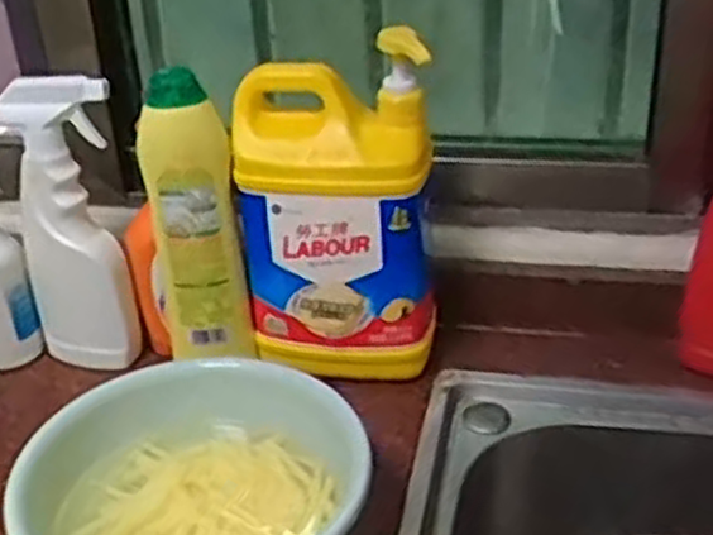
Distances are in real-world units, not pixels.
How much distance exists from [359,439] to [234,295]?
203mm

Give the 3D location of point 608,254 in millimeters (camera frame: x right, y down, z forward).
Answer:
(215, -11, 834)

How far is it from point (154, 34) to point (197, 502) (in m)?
0.549

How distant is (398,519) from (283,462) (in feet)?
0.289

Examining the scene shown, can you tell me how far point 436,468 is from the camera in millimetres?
733

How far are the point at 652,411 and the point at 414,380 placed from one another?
0.191m

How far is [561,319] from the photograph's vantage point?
845 millimetres

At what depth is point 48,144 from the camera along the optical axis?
763mm

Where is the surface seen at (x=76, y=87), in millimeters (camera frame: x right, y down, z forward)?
(-217, -139, 745)

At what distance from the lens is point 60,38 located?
873 millimetres

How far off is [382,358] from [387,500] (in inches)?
5.80

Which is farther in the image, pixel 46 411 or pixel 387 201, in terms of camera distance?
pixel 46 411

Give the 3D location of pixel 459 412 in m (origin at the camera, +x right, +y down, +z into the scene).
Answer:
(0.083, 0.118, 0.785)

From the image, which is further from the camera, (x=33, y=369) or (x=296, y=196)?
(x=33, y=369)

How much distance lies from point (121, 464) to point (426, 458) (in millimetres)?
225

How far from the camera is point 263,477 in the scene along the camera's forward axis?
65.7cm

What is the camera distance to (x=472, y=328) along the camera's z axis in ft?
2.835

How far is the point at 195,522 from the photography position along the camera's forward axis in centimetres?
62.0

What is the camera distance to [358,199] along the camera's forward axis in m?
0.715

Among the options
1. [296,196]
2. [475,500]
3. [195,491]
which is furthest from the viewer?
[475,500]

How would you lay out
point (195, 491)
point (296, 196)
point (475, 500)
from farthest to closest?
1. point (475, 500)
2. point (296, 196)
3. point (195, 491)

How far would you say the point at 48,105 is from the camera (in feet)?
2.454
